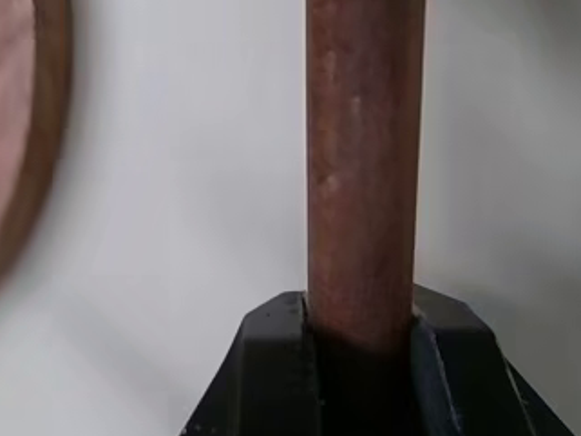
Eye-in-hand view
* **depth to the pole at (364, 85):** 3 inches
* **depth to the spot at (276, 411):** 3 inches
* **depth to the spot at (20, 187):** 5 inches
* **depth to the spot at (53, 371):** 6 inches
